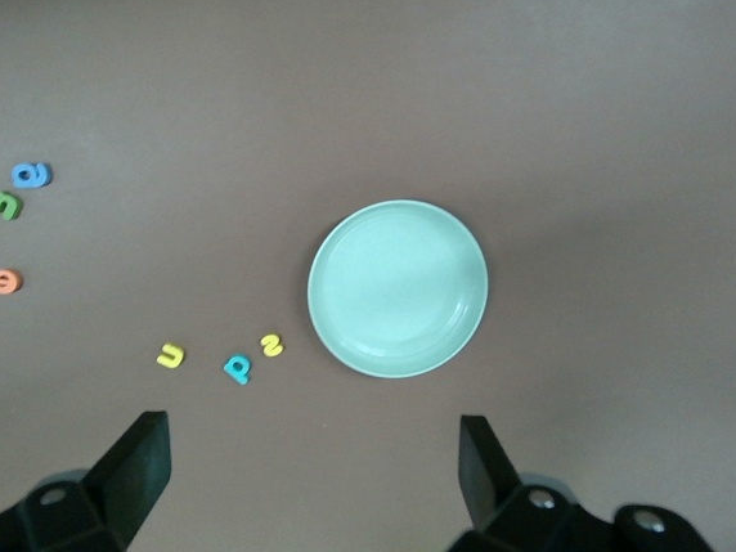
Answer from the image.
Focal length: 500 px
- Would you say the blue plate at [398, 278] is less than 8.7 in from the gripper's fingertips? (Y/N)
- N
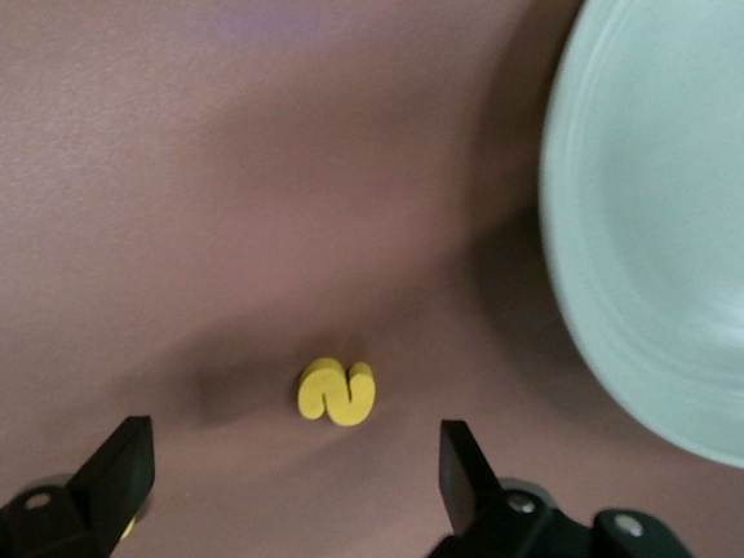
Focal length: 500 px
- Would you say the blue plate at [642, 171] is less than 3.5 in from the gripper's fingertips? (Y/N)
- N
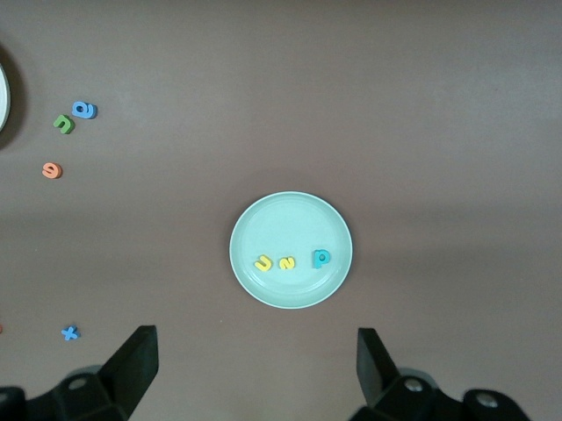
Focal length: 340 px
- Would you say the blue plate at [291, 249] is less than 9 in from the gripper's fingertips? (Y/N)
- N
